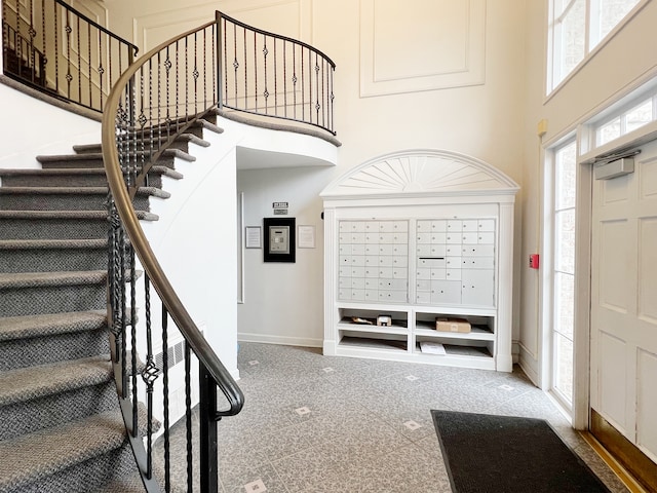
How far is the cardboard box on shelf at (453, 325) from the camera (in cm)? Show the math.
Endpoints: (435, 324), (471, 326)
True span ≈ 39.2 cm
Span in the image = sqrt((471 - 435)^2 + (326 - 324)^2) = 36 px
Focal length ≈ 320 px
Depth = focal length * true span / span in the image = 320 * 39.2 / 36 = 348.4 cm
